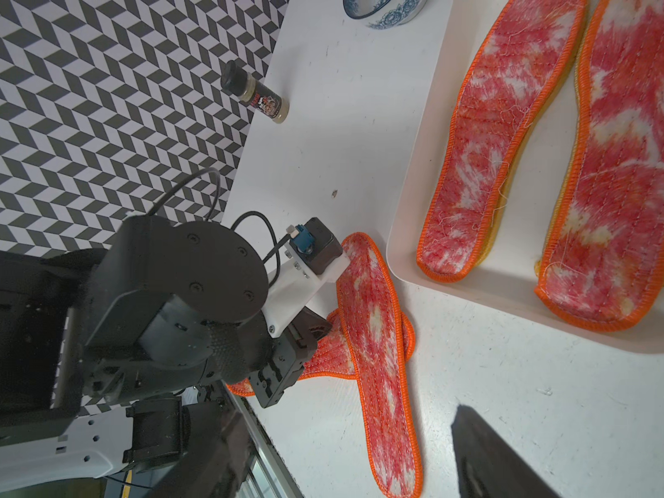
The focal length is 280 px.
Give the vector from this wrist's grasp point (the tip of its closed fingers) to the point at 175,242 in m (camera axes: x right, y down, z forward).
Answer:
(-0.075, -0.057, 0.041)

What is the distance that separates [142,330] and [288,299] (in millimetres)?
111

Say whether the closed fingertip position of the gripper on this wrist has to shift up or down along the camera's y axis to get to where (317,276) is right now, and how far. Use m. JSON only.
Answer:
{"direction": "up", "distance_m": 0.032}

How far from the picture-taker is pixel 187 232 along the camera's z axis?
14.2 centimetres

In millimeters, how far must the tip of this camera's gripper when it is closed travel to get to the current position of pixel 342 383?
227

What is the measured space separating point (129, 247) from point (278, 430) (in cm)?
33.1

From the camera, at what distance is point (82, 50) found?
1.433 feet

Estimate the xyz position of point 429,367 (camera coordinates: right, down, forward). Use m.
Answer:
(0.087, 0.099, 0.247)

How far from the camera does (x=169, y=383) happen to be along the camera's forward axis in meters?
0.181

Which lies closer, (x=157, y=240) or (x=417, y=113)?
(x=157, y=240)

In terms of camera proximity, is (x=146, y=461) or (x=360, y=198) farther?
(x=360, y=198)

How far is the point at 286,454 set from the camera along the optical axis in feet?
1.132

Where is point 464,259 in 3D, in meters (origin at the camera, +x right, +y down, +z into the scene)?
(0.107, 0.008, 0.228)

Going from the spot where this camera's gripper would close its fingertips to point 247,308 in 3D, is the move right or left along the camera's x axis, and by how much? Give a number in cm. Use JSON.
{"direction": "left", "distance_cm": 4.5}

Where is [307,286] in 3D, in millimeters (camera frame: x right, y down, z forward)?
(-20, 30, 232)

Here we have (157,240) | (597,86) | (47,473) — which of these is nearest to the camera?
(157,240)

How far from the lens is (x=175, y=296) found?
12.5 centimetres

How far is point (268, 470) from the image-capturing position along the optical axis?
35.5 centimetres

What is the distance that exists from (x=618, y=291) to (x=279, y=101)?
0.476m

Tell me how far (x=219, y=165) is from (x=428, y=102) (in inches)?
19.67

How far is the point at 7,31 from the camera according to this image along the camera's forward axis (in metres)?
0.384

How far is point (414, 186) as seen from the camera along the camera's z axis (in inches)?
10.18

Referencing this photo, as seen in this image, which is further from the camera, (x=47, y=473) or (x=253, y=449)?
(x=253, y=449)

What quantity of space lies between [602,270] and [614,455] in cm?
10.4

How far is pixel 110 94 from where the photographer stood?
0.472m

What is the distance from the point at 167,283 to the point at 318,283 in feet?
0.423

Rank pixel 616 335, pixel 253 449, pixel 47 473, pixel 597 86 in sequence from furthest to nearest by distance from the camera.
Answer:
pixel 253 449
pixel 47 473
pixel 597 86
pixel 616 335
